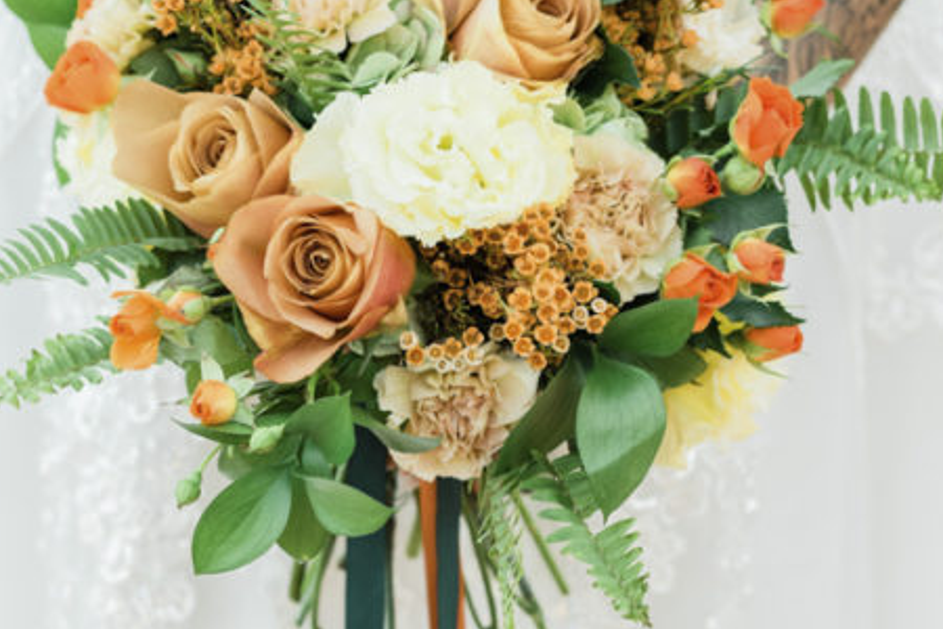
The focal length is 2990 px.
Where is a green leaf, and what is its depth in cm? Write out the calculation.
Pixel: (619, 428)
Endpoints: (615, 510), (621, 363)
Size in the image = √((621 - 615)² + (510 - 363)²) = 147 px
Physical size ≈ 6.2 cm
Depth = focal length · physical size / size in the image = 2990 · 6.2 / 147 = 126.1 cm
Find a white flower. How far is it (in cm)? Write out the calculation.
Pixel: (439, 152)
Endpoints: (296, 154), (571, 152)
Size in the image = √((571 - 296)² + (154 - 152)²) = 275 px
Physical size ≈ 11.1 cm
Depth = focal length · physical size / size in the image = 2990 · 11.1 / 275 = 120.7 cm
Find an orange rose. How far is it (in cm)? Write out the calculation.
Pixel: (309, 279)
Endpoints: (229, 290), (413, 261)
Size in the image = √((413 - 229)² + (290 - 261)²) = 186 px
Physical size ≈ 7.7 cm
Depth = focal length · physical size / size in the image = 2990 · 7.7 / 186 = 123.8 cm
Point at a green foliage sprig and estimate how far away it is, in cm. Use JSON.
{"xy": [86, 248], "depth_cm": 129.7}
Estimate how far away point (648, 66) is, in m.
1.271
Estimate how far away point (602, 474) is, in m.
1.249
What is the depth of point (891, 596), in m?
1.710
